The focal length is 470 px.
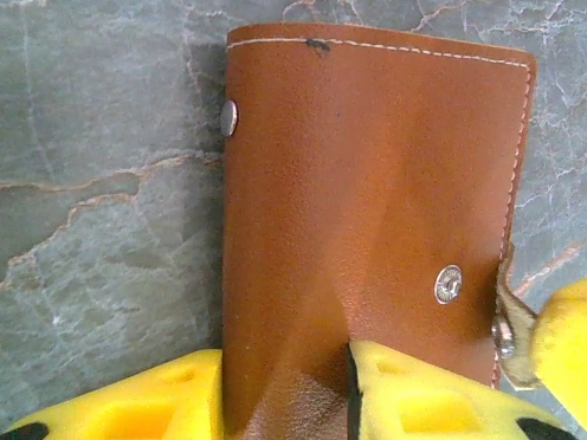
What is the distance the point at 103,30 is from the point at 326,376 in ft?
0.242

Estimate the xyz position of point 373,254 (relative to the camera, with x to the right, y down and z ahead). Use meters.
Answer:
(0.015, 0.007, 0.090)

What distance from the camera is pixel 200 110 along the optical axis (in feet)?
0.288

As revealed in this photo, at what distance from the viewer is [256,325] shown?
8.4 cm

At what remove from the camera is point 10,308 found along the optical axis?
0.075 m

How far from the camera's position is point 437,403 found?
0.072 metres

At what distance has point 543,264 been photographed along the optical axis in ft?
0.560

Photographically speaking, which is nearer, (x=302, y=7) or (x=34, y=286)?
(x=34, y=286)

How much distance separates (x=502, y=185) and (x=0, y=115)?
0.338 ft

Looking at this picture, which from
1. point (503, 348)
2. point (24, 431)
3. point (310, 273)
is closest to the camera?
point (24, 431)

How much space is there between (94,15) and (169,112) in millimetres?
20

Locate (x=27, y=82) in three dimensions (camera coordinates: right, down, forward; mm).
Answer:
(-42, -22, 71)

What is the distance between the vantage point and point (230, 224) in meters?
0.085

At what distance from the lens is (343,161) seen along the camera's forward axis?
81 millimetres

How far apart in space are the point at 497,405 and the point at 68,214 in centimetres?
7.3

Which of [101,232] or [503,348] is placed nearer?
[101,232]

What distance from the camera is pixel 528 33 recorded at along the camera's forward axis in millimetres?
145
